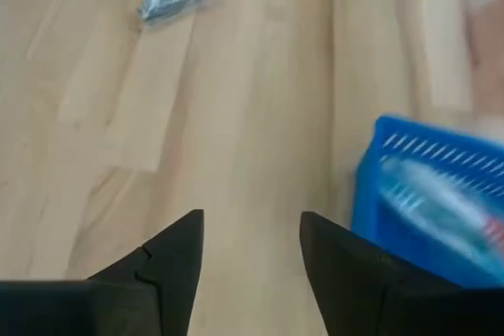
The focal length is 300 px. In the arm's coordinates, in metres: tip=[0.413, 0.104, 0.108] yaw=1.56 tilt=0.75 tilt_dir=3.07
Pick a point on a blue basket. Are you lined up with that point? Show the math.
Blue basket: pixel (488, 167)
Where the gripper would land if it went straight down: (235, 256)
Gap right in the image ~ 0.179 m
Gap up in the image ~ 0.059 m
Image right, in the arm's axes = (cos(yaw), sin(yaw)) = (cos(1.56), sin(1.56)) = (0.011, 1.000)
Image up, in the arm's axes = (-sin(yaw), cos(yaw)) = (-1.000, 0.011)
Move = gap right * image right + gap up * image up = 0.179 * (0.011, 1.000) + 0.059 * (-1.000, 0.011) = (-0.057, 0.180) m
Goal = tip + move = (0.413, 0.104) + (-0.057, 0.180) = (0.356, 0.284) m
Length of the move = sqrt((-0.057)**2 + 0.180**2) = 0.189 m
Lined up (within 0.02 m)? 0.189 >= 0.02, so no
